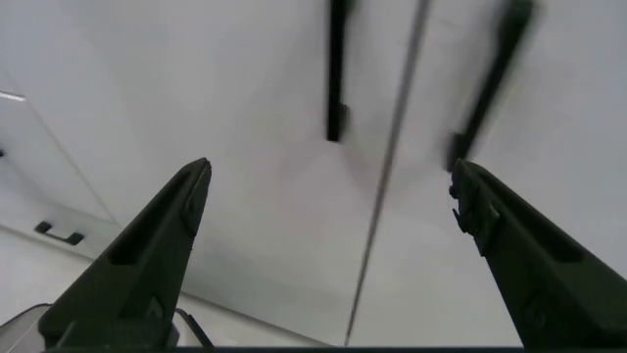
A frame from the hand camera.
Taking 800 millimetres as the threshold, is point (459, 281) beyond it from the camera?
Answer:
No.
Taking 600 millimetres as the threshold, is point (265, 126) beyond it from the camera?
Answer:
No.
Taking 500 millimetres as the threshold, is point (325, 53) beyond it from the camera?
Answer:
No.
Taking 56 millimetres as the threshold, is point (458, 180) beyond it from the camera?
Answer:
Yes.
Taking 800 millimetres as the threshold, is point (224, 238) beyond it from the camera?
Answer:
No.
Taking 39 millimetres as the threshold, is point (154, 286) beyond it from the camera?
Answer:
Yes.
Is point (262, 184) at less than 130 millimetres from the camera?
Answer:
No.
